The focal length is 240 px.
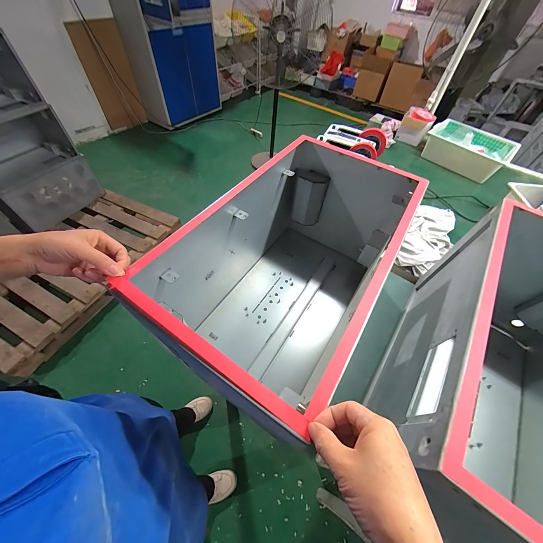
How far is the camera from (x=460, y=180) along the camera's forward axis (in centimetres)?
116.3

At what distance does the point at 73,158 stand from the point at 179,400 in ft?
5.282

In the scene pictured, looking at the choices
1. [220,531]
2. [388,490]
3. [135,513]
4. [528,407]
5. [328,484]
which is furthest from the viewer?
[328,484]

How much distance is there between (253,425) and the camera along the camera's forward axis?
1090 millimetres

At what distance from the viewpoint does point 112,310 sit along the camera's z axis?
4.470 feet

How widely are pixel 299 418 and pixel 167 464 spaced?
27.5 centimetres

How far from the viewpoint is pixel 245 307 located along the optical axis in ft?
2.087

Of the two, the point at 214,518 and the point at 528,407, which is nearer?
the point at 528,407

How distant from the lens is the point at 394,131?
1.341 metres

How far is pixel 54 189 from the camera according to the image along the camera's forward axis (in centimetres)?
147.1

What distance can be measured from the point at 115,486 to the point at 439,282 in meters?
0.677

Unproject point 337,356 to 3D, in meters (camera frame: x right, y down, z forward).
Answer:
(0.076, 0.098, 0.271)

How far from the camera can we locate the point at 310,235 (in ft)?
2.537

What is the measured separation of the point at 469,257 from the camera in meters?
0.489

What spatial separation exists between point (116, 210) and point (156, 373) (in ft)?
3.856

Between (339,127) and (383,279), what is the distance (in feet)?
3.113

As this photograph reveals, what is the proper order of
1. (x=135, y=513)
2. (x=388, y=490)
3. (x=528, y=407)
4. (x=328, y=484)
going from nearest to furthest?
(x=388, y=490) < (x=135, y=513) < (x=528, y=407) < (x=328, y=484)

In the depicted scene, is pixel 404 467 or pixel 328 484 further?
pixel 328 484

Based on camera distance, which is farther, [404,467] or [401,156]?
[401,156]

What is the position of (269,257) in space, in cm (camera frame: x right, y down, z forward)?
(-0.7, -4.5, 74.5)

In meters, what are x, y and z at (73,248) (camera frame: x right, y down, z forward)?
(-0.234, -0.027, 0.277)

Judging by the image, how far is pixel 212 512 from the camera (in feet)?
3.007

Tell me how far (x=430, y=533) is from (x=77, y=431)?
28.4 centimetres
